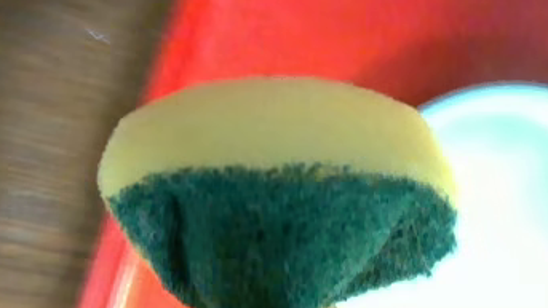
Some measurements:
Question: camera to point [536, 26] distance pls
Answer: 24.5 cm.

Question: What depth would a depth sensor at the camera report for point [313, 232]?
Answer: 6.9 cm.

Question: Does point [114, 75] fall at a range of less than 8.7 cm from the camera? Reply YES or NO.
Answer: NO.

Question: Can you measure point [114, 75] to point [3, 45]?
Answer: 4.2 cm.

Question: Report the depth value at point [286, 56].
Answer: 22.0 cm.

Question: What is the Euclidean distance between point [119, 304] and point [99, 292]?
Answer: 0.9 cm.

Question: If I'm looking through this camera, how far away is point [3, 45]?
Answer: 19.6 cm.

